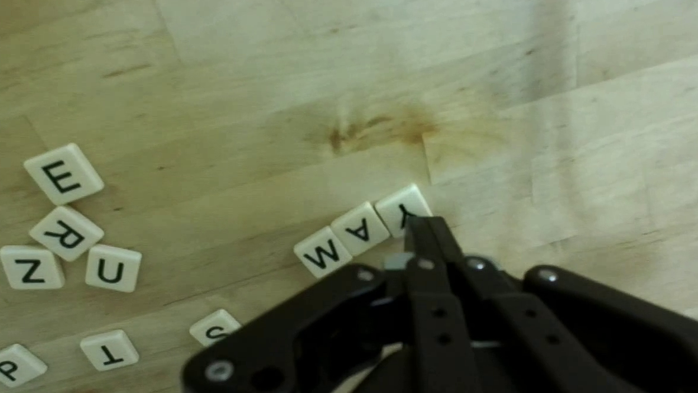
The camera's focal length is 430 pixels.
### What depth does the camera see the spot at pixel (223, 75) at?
14.7 cm

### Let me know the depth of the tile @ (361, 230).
17.9 cm

